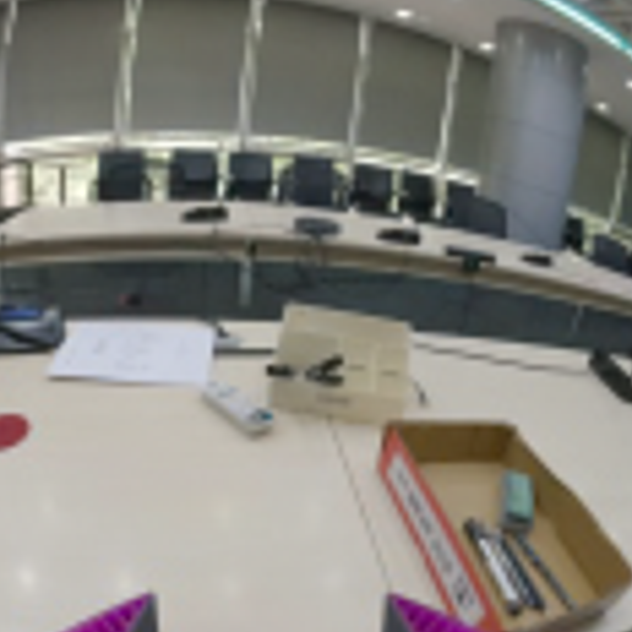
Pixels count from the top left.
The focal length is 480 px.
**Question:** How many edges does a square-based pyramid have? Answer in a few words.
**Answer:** Eight edges

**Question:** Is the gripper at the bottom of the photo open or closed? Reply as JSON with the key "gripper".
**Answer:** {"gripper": "open"}

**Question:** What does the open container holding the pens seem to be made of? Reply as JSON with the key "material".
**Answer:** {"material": "cardboard"}

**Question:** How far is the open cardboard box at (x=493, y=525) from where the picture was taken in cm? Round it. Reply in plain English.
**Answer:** Depth: 55cm.

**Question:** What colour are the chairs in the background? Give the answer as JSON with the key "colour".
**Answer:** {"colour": "black"}

